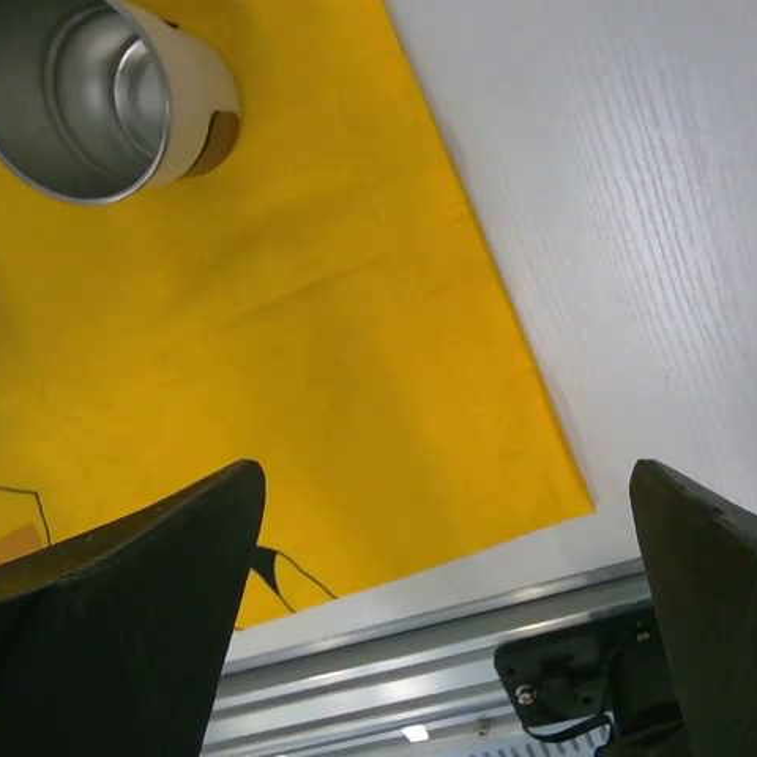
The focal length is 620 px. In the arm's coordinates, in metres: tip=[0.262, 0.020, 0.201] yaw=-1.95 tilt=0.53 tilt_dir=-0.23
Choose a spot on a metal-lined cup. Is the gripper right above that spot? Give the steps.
Metal-lined cup: pixel (98, 101)
Spot straight below the gripper: (480, 302)
Offset right in the picture ≈ -0.176 m
Offset up in the picture ≈ 0.094 m
Picture right, in the arm's axes = (cos(yaw), sin(yaw)) = (cos(-1.95), sin(-1.95)) = (-0.370, -0.929)
Picture up, in the arm's axes = (-sin(yaw), cos(yaw)) = (0.929, -0.370)
Move = offset right * picture right + offset up * picture up = -0.176 * (-0.370, -0.929) + 0.094 * (0.929, -0.370) = (0.152, 0.129) m
Goal = tip + move = (0.262, 0.020) + (0.152, 0.129) = (0.414, 0.149) m
Distance to move = sqrt(0.152^2 + 0.129^2) = 0.199 m
Lined up (within 0.02 m)? 0.199 >= 0.02, so no
